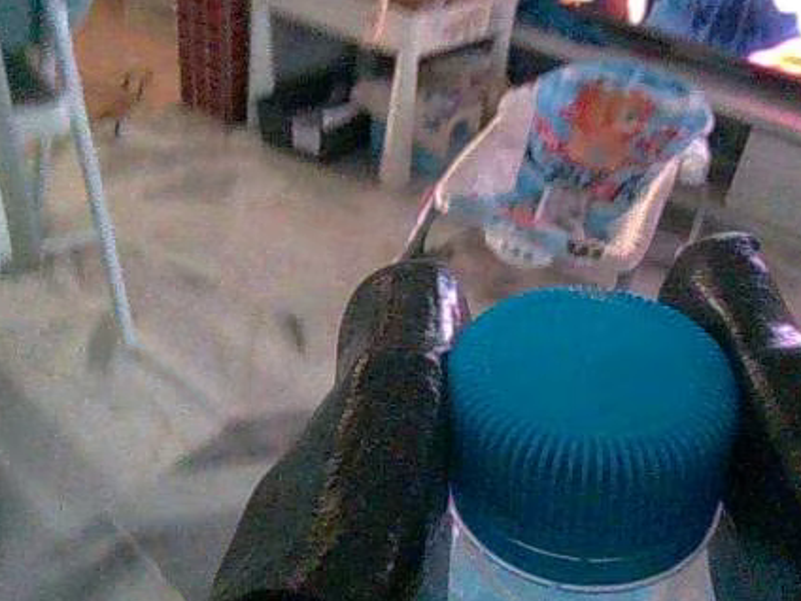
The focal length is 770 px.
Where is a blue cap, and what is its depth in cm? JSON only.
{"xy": [594, 401], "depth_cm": 7.3}
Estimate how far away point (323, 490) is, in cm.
6.0
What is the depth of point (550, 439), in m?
0.070
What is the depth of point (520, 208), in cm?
135.9
